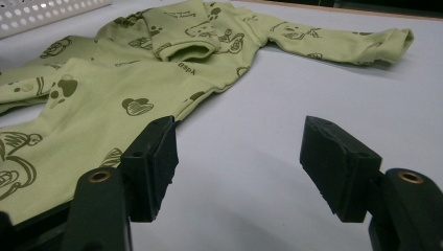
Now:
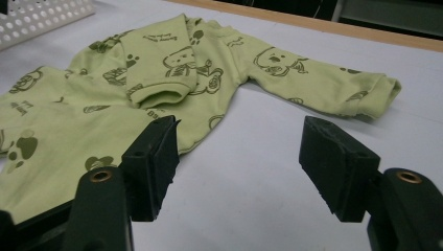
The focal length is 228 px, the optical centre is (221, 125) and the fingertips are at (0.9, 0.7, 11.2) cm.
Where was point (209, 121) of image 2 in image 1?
[236, 70]
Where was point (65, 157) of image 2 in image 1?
[103, 98]
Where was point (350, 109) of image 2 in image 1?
[369, 54]
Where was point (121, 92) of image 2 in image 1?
[149, 53]
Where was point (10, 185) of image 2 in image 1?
[55, 116]
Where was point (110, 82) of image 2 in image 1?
[136, 47]
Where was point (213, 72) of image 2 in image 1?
[234, 38]
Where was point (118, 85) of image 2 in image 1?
[145, 49]
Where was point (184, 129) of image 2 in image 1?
[214, 76]
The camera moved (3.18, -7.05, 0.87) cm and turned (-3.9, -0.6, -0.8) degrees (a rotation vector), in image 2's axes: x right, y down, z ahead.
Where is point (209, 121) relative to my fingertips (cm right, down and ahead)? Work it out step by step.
In image 1: (236, 70)
Lens distortion: small
Without the rotation = (236, 70) rotated by (3.9, 0.6, 0.8) degrees = (240, 53)
Parallax in y = 53 - 121 = -68 px
Pixels from centre = 53 - 125 = -72 px
Depth = (focal length × move down - pixels from centre × move ahead) / parallax = (228 × (-7.05) - (-72) × 0.87) / (-68) = (-1607.4 - (-62.64)) / (-68) = -1544.76 / (-68) = 22.7 cm
Right of the camera = (x - centre x) × depth / focal length = (209 - 221) × 22.7 / 228 = -1.2 cm
Down from the camera = (y - centre y) × depth / focal length = (121 - 125) × 22.7 / 228 = -0.4 cm
Offset = (right, down, depth) - fingertips = (-1.2, -0.4, 22.7) - (0.9, 0.7, 11.2) = (-2.1, -1.1, 11.5) cm
Is that point where the fingertips would close? no
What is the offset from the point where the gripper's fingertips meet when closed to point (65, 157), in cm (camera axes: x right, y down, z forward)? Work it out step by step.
In image 1: (103, 98)
Lens distortion: small
Without the rotation = (103, 98) rotated by (3.9, 0.6, 0.8) degrees = (105, 81)
Parallax in y = 81 - 157 = -76 px
Pixels from centre = 81 - 125 = -44 px
Depth = (focal length × move down - pixels from centre × move ahead) / parallax = (228 × (-7.05) - (-44) × 0.87) / (-76) = (-1607.4 - (-38.28)) / (-76) = -1569.12 / (-76) = 20.6 cm
Right of the camera = (x - centre x) × depth / focal length = (65 - 221) × 20.6 / 228 = -14.1 cm
Down from the camera = (y - centre y) × depth / focal length = (157 - 125) × 20.6 / 228 = 2.9 cm
Offset = (right, down, depth) - fingertips = (-14.1, 2.9, 20.6) - (0.9, 0.7, 11.2) = (-15.0, 2.2, 9.4) cm
Is that point where the fingertips would close? no
